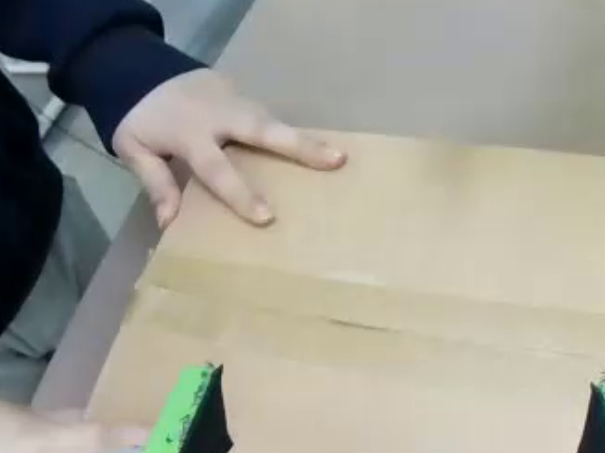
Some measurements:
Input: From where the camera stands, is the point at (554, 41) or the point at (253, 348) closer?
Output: the point at (253, 348)
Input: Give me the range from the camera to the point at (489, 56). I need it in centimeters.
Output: around 55.1 cm
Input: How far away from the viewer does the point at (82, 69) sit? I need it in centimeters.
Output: around 40.9 cm
